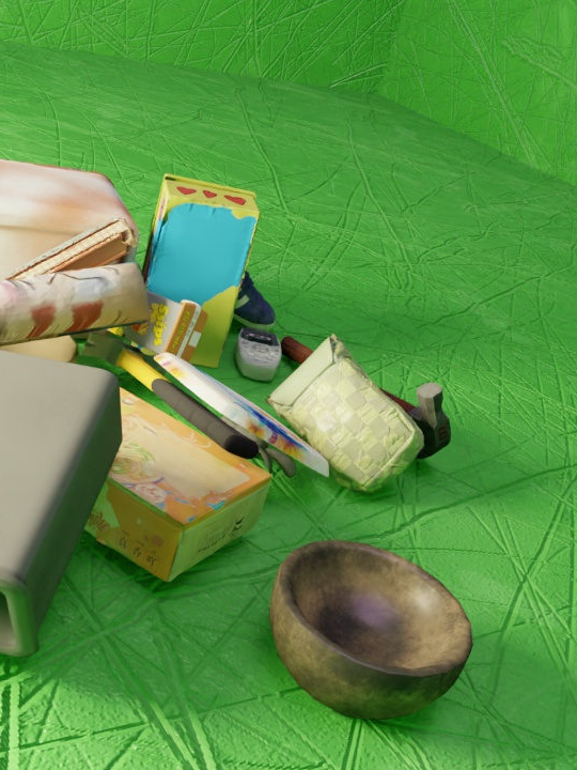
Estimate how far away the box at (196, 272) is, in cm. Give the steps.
Edges: (235, 187), (194, 365)
Actual span ≈ 22.8 cm
Span in the image = √((235 - 194)² + (365 - 187)²) = 183 px
Focal length ≈ 980 px
Depth = focal length × actual span / span in the image = 980 × 22.8 / 183 = 122.1 cm
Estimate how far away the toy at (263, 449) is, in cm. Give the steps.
Edges: (220, 416), (296, 465)
Actual span ≈ 9.9 cm
Span in the image = √((296 - 220)² + (465 - 416)²) = 90 px
Depth = focal length × actual span / span in the image = 980 × 9.9 / 90 = 107.8 cm
